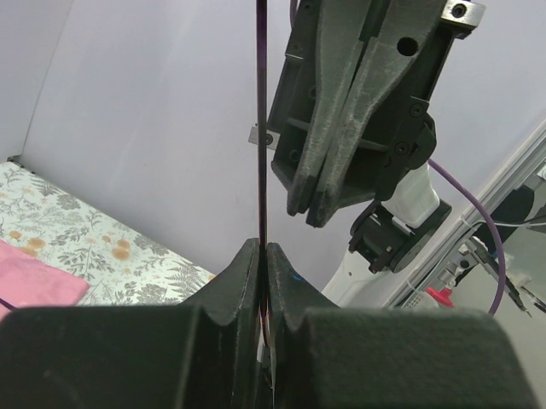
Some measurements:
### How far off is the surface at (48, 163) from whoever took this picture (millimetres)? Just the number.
856

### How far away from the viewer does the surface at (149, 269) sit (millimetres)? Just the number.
749

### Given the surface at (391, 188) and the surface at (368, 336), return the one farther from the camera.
surface at (391, 188)

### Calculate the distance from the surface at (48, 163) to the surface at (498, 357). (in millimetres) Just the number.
1020

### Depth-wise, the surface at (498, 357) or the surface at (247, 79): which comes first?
surface at (498, 357)

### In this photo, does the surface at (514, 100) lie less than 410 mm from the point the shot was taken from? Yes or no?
No.

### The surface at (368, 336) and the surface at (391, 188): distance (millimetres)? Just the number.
149

